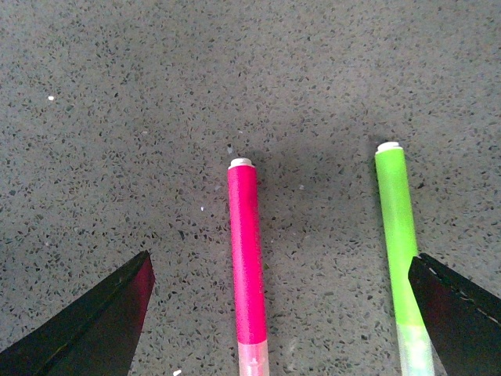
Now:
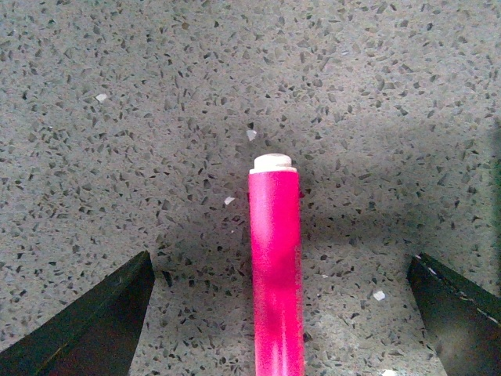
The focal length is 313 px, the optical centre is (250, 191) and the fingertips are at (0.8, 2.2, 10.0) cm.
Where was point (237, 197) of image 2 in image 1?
[222, 185]
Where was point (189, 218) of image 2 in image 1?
[194, 198]
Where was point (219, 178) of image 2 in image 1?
[211, 175]
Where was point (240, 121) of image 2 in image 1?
[223, 143]
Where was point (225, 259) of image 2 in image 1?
[215, 222]
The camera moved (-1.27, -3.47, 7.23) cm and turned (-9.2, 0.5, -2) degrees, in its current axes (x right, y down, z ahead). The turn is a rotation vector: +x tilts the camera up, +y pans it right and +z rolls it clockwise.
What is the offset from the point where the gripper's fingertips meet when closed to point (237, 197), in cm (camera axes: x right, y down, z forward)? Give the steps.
In image 1: (222, 185)
Lens distortion: small
Corrected for the turn = (222, 185) rotated by (9.2, -0.5, 2) degrees = (220, 133)
Shift in y = 133 - 197 = -64 px
Pixels from centre = 133 - 191 = -58 px
Depth = (focal length · move down - pixels from centre · move ahead) / shift = (313 · (-3.47) - (-58) · 7.23) / (-64) = (-1086.11 - (-419.34)) / (-64) = -666.77 / (-64) = 10.4 cm
Right of the camera = (x - centre x) · depth / focal length = (237 - 250) · 10.4 / 313 = -0.4 cm
Down from the camera = (y - centre y) · depth / focal length = (197 - 191) · 10.4 / 313 = 0.2 cm
Offset = (right, down, depth) - fingertips = (-0.4, 0.2, 10.4) - (0.8, 2.2, 10.0) = (-1.2, -2.0, 0.4) cm
Between the fingers? maybe
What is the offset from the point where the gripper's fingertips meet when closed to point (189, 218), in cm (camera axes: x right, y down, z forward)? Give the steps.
In image 1: (194, 198)
Lens distortion: small
Corrected for the turn = (194, 198) rotated by (9.2, -0.5, 2) degrees = (191, 145)
Shift in y = 145 - 218 = -73 px
Pixels from centre = 145 - 191 = -46 px
Depth = (focal length · move down - pixels from centre · move ahead) / shift = (313 · (-3.47) - (-46) · 7.23) / (-73) = (-1086.11 - (-332.58)) / (-73) = -753.53 / (-73) = 10.3 cm
Right of the camera = (x - centre x) · depth / focal length = (189 - 250) · 10.3 / 313 = -2.0 cm
Down from the camera = (y - centre y) · depth / focal length = (218 - 191) · 10.3 / 313 = 0.9 cm
Offset = (right, down, depth) - fingertips = (-2.0, 0.9, 10.3) - (0.8, 2.2, 10.0) = (-2.8, -1.3, 0.3) cm
Between the fingers? maybe
